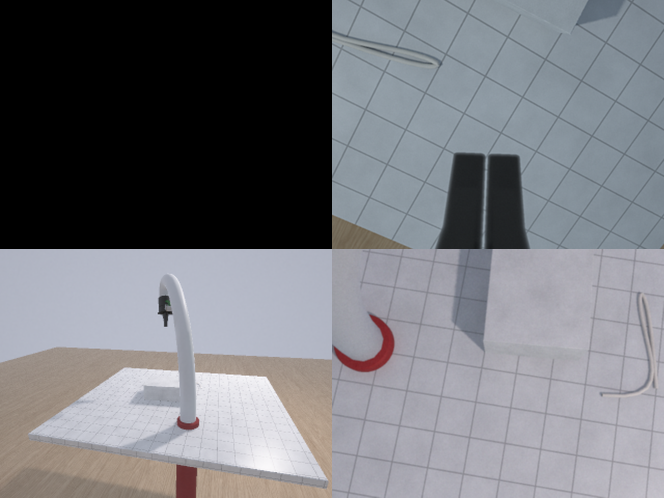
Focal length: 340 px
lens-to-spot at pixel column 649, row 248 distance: 522 millimetres
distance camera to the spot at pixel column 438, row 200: 469 millimetres
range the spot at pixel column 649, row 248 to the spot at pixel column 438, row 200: 324 millimetres
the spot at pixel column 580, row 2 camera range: 331 millimetres
